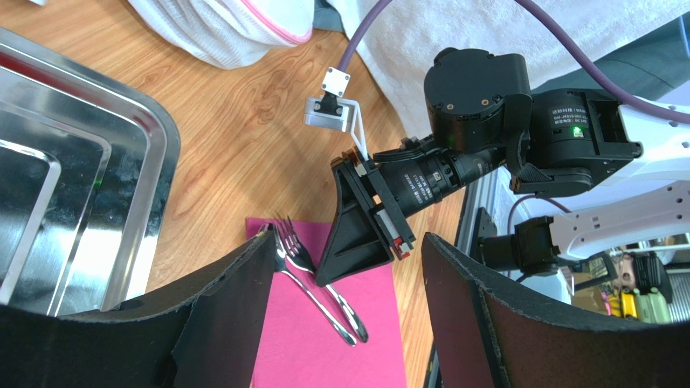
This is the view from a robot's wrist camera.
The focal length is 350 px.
**In this photo, which way must the silver fork @ [298, 254] travel vertically to reach the napkin @ [308, 359]: up or down? Answer in JSON.**
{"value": "down"}

**Hey, the gripper's getting a bit close to the silver fork @ [298, 254] — which way should it scoot sideways to line up? Answer in JSON.**
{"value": "left"}

**which way from the napkin @ [308, 359] are the jaws in the image, right or left? Answer in JSON.**
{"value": "right"}

